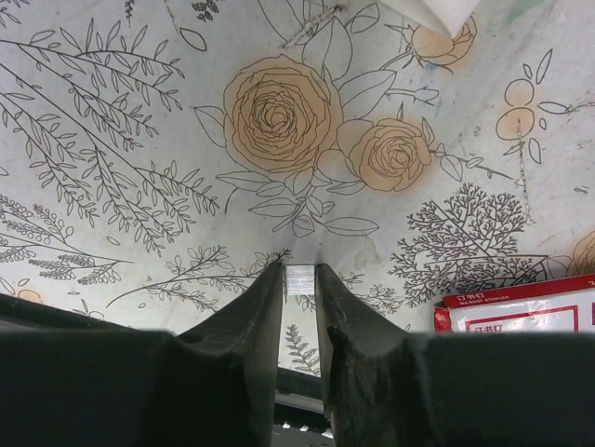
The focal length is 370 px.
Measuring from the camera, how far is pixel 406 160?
129 millimetres

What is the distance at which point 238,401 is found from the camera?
57 millimetres

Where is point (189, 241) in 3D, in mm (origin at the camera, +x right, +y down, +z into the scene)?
(-45, 6, 146)

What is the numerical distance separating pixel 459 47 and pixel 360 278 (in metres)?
0.091

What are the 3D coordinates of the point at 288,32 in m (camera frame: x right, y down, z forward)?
(-0.004, -0.060, 0.111)

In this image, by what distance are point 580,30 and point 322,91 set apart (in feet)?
0.261

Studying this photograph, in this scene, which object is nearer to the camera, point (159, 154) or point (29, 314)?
point (159, 154)

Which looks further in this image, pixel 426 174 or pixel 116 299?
pixel 116 299

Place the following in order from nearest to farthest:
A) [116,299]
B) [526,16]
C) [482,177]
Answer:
[526,16] → [482,177] → [116,299]

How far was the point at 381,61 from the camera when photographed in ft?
0.374

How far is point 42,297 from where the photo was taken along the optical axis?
0.527 feet

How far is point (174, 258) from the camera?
0.150m

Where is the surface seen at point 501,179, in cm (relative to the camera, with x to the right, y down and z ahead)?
(7.3, -1.8, 13.2)

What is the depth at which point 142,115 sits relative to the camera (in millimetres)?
123

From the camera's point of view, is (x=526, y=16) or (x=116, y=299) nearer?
(x=526, y=16)

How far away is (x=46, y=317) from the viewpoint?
170mm

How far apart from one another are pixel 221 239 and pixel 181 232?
16 millimetres

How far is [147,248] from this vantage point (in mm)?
148

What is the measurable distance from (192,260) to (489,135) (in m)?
0.121

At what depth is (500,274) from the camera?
151mm

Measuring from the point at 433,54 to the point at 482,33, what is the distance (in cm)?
1.5

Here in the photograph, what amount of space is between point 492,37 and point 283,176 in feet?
0.260

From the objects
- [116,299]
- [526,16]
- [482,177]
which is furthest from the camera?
[116,299]
